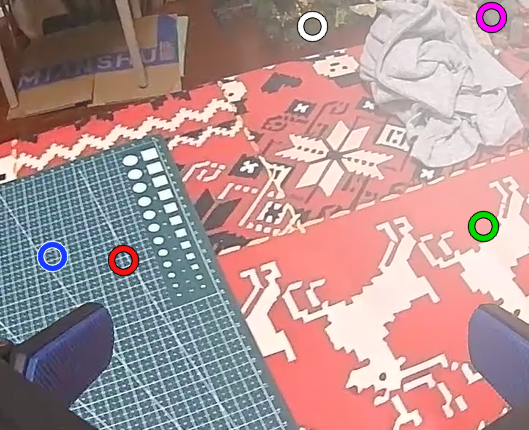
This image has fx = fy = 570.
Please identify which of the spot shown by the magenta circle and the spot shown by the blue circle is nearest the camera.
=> The spot shown by the blue circle.
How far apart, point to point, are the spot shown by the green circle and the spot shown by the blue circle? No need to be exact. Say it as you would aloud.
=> Thirty-five centimetres.
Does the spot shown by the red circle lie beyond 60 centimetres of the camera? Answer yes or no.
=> No.
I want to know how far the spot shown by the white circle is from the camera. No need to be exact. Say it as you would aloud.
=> One hundred fifty centimetres.
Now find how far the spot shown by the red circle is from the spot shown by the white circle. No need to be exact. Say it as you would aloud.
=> One hundred twenty-three centimetres.
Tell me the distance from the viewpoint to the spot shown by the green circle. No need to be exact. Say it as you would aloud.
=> Forty-four centimetres.
